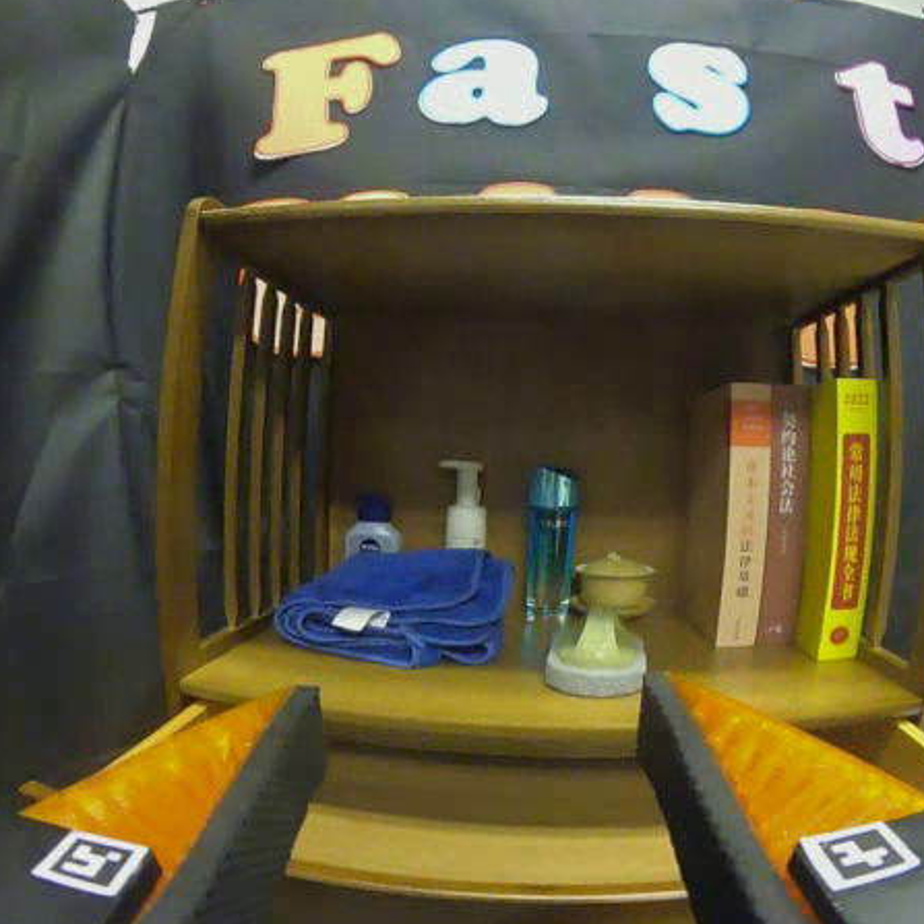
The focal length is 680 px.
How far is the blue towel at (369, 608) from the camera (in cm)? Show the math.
Actual span: about 19.8 cm
Edges: (278, 608), (503, 608)
Apparent span = 503 - 278 = 225 px
Distance = focal length * actual span / apparent span = 680 * 19.8 / 225 = 59.8 cm
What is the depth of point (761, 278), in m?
0.577
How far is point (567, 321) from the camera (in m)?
0.801
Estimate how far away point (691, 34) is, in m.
1.188
